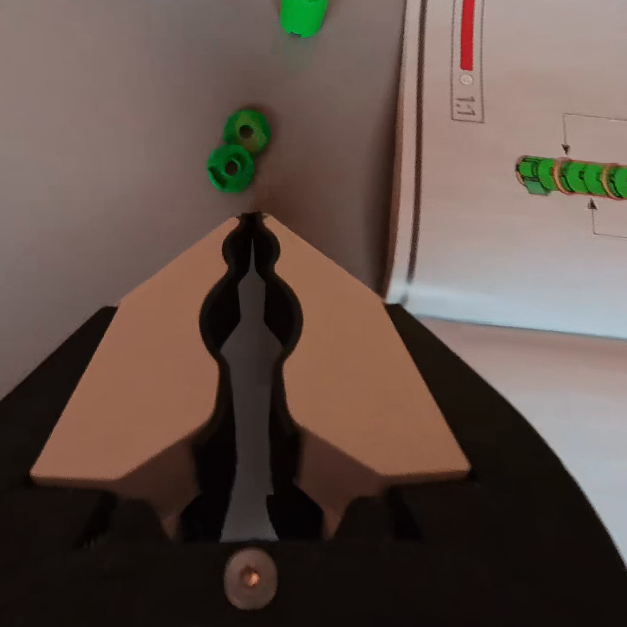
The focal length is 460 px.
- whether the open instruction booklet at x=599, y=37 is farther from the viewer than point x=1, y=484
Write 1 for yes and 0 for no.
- 1
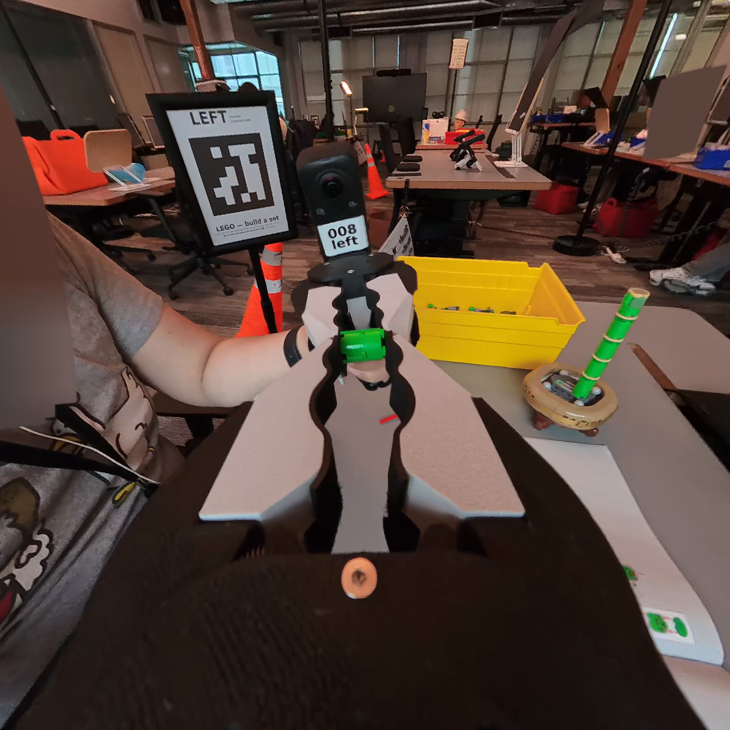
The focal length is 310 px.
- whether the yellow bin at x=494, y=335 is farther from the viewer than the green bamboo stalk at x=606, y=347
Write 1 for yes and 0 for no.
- 1
